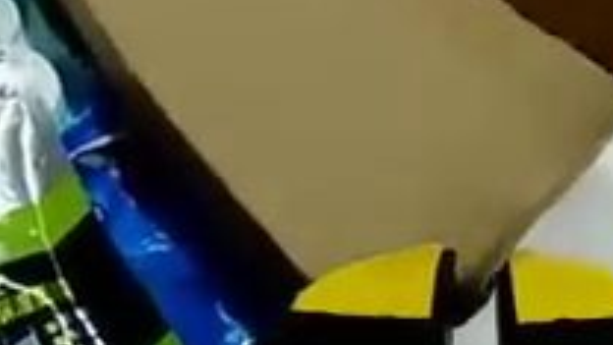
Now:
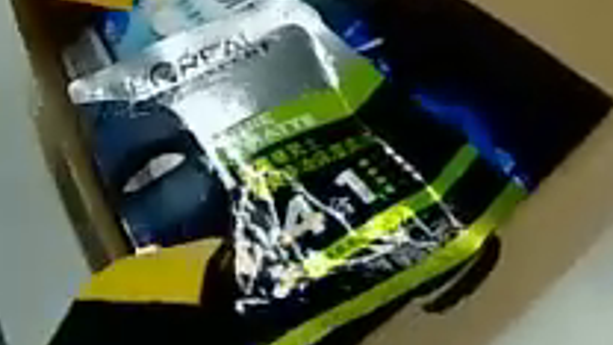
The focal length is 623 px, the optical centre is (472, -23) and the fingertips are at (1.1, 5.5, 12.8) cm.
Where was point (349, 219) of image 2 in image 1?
out of view
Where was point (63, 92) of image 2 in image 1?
out of view
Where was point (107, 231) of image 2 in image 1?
out of view
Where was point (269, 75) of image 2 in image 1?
out of view
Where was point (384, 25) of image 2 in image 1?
[117, 115]
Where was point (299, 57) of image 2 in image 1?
[8, 154]
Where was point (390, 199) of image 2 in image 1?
out of view
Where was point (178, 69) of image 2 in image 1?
out of view
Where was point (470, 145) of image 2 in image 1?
[172, 334]
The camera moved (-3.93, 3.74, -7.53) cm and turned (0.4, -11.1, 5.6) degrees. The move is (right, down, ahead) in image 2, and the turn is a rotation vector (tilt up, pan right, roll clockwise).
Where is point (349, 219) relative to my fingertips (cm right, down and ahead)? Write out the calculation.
Same point in image 1: out of view, so can't triangulate
Estimated depth ≈ 18.9 cm
Right of the camera ≈ -4.0 cm
Down from the camera ≈ 7.9 cm
From the fingertips = (right, down, depth) − fingertips = (-4.0, 7.9, 18.9) − (1.1, 5.5, 12.8) = (-5.1, 2.4, 6.1) cm
Would closing now pinch that exact spot? no
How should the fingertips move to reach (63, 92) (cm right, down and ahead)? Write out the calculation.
Same point in image 1: out of view, so can't triangulate
Estimated depth ≈ 24.2 cm
Right of the camera ≈ -19.1 cm
Down from the camera ≈ 5.4 cm
From the fingertips = (right, down, depth) − fingertips = (-19.1, 5.4, 24.2) − (1.1, 5.5, 12.8) = (-20.2, -0.1, 11.4) cm
Would closing now pinch that exact spot? no
